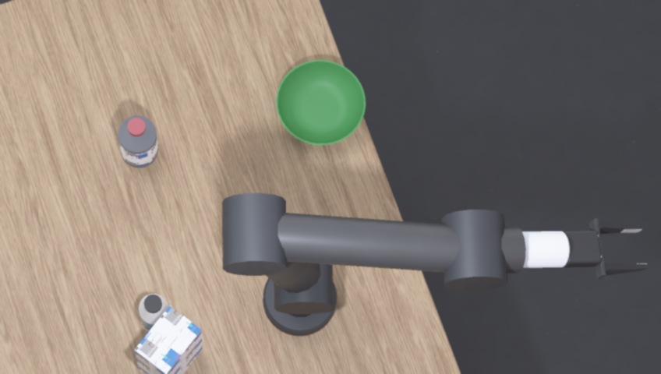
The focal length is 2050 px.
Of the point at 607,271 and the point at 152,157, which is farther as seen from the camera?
the point at 152,157

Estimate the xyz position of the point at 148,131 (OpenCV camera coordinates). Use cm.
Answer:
(-31.2, -9.5, 350.6)

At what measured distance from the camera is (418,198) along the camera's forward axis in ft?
14.948

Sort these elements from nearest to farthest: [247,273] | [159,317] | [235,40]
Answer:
[247,273] < [159,317] < [235,40]

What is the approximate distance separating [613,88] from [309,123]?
48.07 inches

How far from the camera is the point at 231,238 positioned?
3.070m

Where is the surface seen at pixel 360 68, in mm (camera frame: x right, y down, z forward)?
(68, -267, 4632)

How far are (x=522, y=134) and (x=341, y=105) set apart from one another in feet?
3.414

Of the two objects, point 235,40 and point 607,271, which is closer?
point 607,271

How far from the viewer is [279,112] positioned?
3.610m

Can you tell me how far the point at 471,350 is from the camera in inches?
175.93

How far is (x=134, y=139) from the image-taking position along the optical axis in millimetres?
3497

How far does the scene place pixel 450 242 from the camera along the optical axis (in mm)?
3117

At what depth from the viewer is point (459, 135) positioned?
4601 millimetres

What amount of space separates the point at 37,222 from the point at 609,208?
1.515 meters

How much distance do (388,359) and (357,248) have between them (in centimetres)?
49.3

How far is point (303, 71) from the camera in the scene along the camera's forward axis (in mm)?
3645
